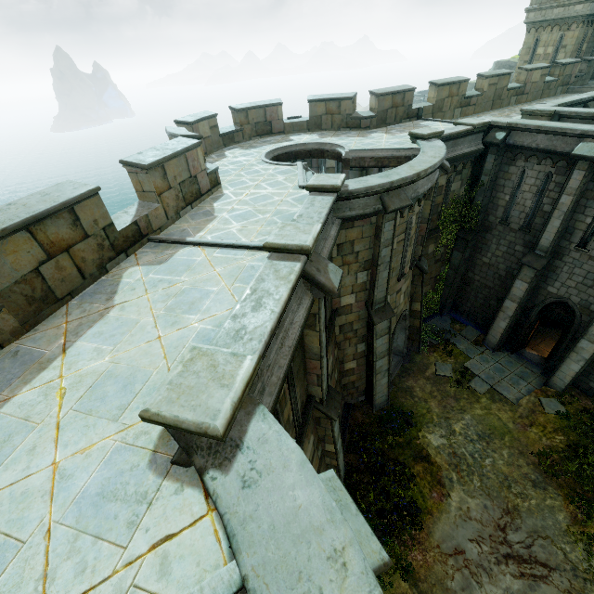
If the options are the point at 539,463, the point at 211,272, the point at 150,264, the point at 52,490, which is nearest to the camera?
the point at 52,490

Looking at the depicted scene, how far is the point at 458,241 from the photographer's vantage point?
15992mm

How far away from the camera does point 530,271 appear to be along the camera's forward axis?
526 inches

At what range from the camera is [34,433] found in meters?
3.23

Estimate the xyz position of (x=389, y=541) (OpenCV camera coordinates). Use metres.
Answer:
(3.06, 8.11, 9.84)

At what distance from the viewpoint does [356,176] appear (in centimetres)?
1592

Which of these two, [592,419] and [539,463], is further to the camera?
[592,419]

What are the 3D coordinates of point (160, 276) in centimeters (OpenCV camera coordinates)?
(-256, -39, 556)

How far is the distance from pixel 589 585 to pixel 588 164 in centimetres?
1355

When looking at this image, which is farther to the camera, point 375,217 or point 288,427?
point 375,217

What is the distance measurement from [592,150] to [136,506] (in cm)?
1553

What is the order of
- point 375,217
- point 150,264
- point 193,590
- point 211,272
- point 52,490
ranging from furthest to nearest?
point 375,217, point 150,264, point 211,272, point 52,490, point 193,590

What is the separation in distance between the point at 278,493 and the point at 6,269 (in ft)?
15.8

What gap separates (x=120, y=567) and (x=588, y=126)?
1666 cm

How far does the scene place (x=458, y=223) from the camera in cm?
1567

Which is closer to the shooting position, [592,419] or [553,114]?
[592,419]

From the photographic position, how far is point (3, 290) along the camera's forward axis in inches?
166

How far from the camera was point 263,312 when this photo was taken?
14.0ft

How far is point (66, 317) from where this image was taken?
15.7ft

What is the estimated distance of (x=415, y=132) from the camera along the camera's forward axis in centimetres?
1166

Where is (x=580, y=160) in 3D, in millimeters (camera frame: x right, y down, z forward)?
(10248, -4948, 10734)

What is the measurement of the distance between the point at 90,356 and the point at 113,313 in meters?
0.92

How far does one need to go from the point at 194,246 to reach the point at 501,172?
47.4 ft
